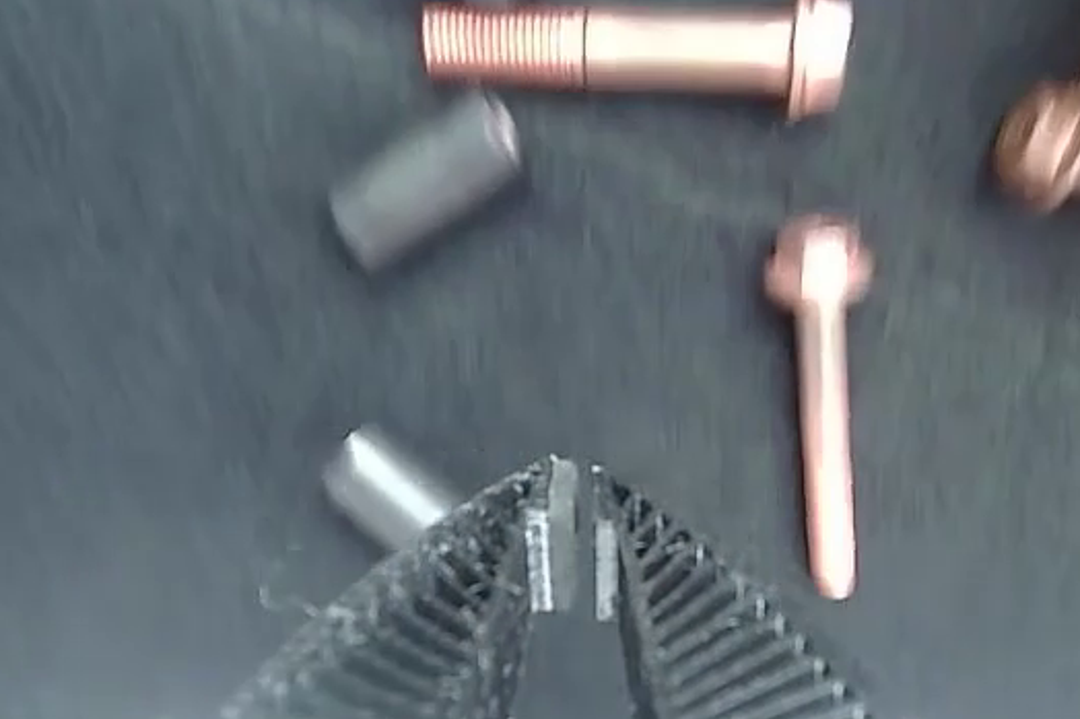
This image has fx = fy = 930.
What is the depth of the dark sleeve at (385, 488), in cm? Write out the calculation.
True size ≈ 1.7 cm
Endpoints: (356, 524), (409, 460)
Apparent size = √((409 - 356)² + (524 - 460)²) = 83 px
Depth = focal length × true size / apparent size = 930 × 1.7 / 83 = 19.0 cm
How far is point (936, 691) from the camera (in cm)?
21.9
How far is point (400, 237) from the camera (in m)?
0.177
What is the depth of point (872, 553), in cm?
20.9
